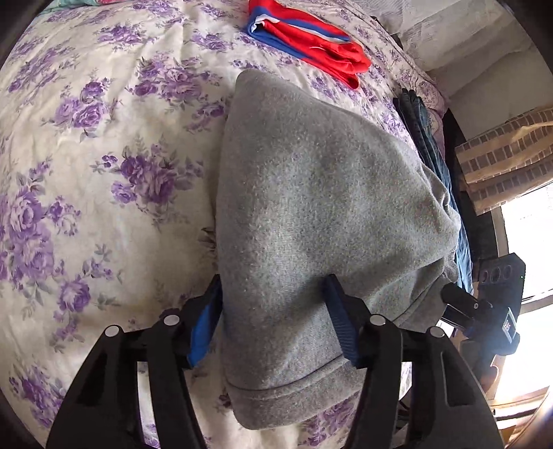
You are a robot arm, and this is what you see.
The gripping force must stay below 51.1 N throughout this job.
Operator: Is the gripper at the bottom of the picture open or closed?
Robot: open
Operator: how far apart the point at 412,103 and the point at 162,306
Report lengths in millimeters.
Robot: 734
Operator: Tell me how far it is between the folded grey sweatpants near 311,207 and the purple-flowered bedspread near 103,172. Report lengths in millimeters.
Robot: 124
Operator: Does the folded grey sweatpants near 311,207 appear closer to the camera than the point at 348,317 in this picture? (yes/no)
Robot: no
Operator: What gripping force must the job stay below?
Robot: 51.1 N
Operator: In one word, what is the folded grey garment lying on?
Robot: bedspread
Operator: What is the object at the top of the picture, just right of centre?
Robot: a folded red and blue cloth
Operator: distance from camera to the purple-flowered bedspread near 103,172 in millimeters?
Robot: 92
